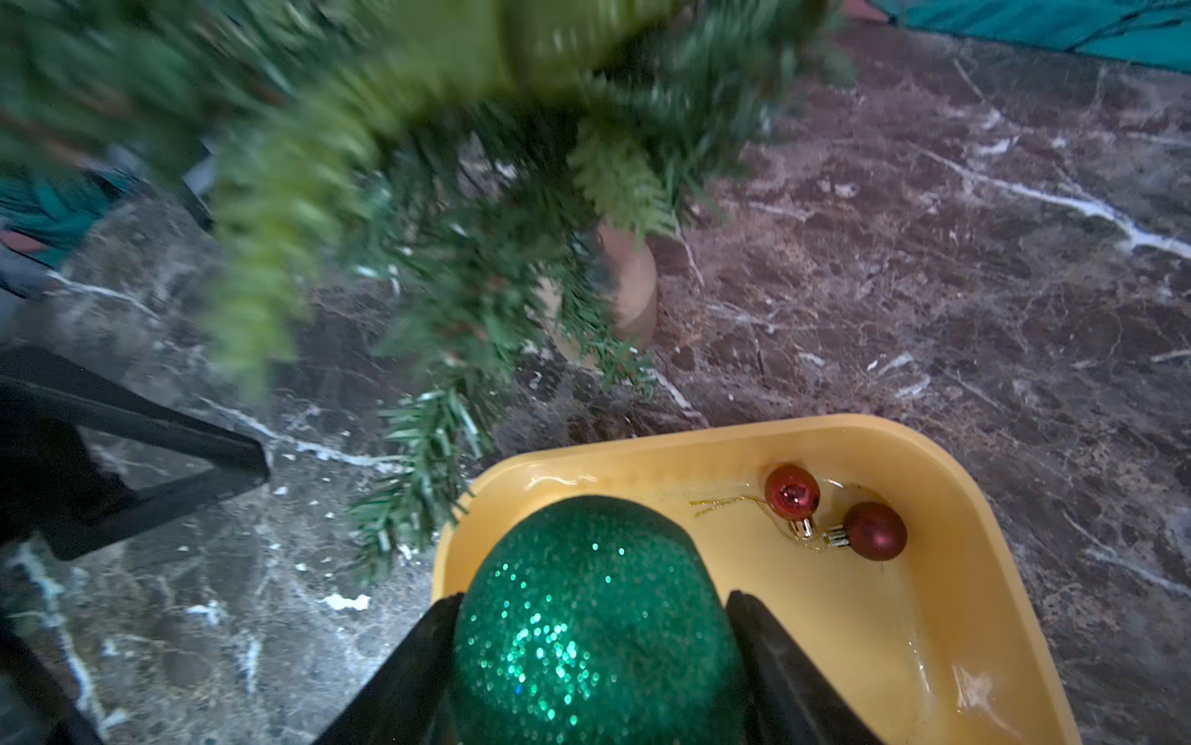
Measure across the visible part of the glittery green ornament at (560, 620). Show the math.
True size ~ 4.7 cm
Edges: (458, 620), (727, 620)
Size in pixels = 727 - 458 = 269 px
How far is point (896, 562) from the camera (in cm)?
22.6
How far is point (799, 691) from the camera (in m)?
0.061
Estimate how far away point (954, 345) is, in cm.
26.4
